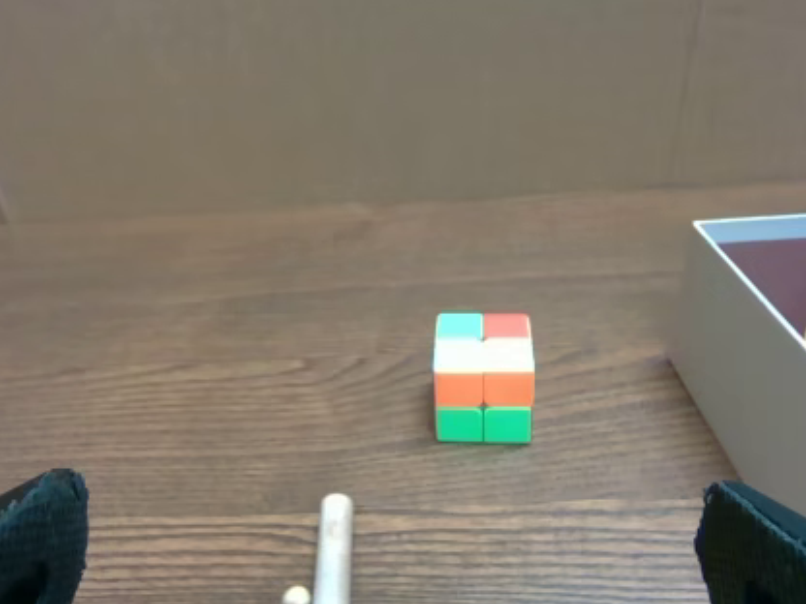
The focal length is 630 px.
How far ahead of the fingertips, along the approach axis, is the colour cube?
20.3 centimeters.
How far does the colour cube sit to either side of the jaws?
4.3 centimeters to the right.
